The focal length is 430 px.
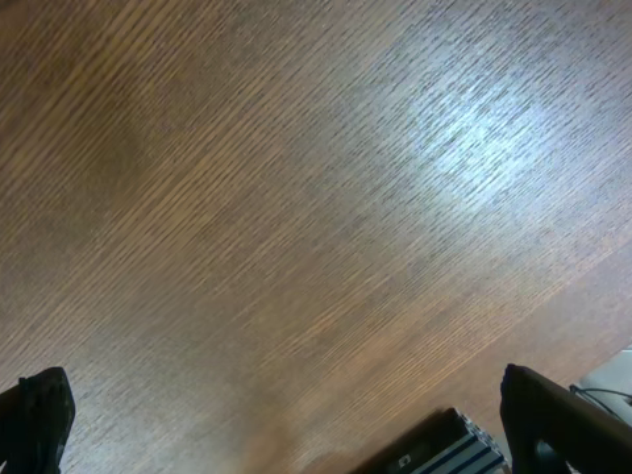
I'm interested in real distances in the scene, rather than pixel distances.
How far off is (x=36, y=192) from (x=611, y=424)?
194 millimetres

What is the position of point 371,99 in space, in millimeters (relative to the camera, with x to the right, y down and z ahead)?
(23, -58, 183)

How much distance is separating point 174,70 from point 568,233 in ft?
0.734

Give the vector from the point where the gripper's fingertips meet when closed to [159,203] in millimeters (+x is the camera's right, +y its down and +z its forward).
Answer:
(-60, -49, 88)

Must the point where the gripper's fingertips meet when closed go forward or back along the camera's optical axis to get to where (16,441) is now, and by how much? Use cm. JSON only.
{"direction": "back", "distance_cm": 2.0}

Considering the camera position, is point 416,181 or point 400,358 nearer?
point 416,181

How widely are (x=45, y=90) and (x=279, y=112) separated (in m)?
0.090

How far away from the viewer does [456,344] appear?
0.905 feet

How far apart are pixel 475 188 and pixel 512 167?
20mm

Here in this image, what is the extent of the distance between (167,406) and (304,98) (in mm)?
190

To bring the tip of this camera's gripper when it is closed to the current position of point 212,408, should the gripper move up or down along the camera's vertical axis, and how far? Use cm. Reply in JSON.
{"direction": "down", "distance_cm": 7.0}

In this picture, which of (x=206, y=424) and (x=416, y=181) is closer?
(x=416, y=181)

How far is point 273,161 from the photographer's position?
18.6cm

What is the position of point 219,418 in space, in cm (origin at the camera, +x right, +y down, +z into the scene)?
(-6.0, 11.2, 25.9)

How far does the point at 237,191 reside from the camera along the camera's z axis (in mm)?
188

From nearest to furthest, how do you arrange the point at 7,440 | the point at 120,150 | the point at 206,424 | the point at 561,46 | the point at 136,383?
1. the point at 7,440
2. the point at 120,150
3. the point at 561,46
4. the point at 136,383
5. the point at 206,424

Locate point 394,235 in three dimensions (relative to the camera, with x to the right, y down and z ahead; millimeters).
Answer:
(39, -1, 221)

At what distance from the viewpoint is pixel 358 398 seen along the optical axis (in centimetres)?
28.0

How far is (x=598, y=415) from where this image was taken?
0.072 meters

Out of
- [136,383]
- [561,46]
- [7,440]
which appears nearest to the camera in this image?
[7,440]

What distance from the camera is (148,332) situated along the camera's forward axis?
214mm

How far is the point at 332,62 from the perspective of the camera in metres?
0.171

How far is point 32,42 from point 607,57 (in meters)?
0.238

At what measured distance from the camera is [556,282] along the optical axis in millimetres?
270

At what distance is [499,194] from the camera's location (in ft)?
0.737

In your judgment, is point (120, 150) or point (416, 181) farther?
point (416, 181)

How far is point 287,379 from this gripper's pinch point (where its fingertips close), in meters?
0.170
